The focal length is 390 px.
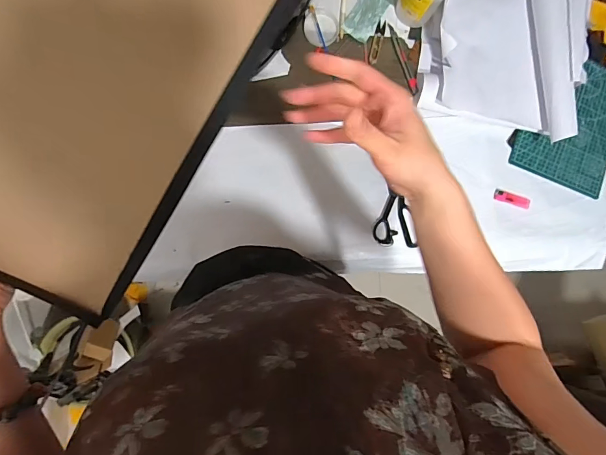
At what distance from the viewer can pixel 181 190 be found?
31.1 cm

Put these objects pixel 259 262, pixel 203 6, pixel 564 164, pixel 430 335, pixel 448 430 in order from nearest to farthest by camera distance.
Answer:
1. pixel 448 430
2. pixel 203 6
3. pixel 430 335
4. pixel 259 262
5. pixel 564 164

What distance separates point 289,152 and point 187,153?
45.1 cm

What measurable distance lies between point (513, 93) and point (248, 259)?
66.6 cm

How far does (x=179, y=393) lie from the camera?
0.246m

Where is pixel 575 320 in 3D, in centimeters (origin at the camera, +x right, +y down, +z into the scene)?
(100.1, 34.2, 142.6)

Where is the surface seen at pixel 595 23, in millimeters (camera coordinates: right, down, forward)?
(782, -546, 1037)

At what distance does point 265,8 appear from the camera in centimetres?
26.7

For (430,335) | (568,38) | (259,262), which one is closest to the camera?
(430,335)

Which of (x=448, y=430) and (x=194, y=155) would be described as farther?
(x=194, y=155)

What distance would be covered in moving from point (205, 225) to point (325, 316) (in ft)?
1.650

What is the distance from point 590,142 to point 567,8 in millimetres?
289

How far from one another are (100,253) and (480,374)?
0.310 m

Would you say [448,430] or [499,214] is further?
[499,214]

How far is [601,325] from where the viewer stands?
1.367 meters

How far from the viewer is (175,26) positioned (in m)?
0.265

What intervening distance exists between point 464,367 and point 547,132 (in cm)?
72.3

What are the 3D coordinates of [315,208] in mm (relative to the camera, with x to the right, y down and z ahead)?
(24, -38, 766)

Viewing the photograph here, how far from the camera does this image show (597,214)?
83.9cm

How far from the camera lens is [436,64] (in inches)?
32.22

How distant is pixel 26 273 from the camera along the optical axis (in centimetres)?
31.8

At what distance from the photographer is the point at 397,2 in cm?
82.7

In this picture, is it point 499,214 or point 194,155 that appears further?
point 499,214
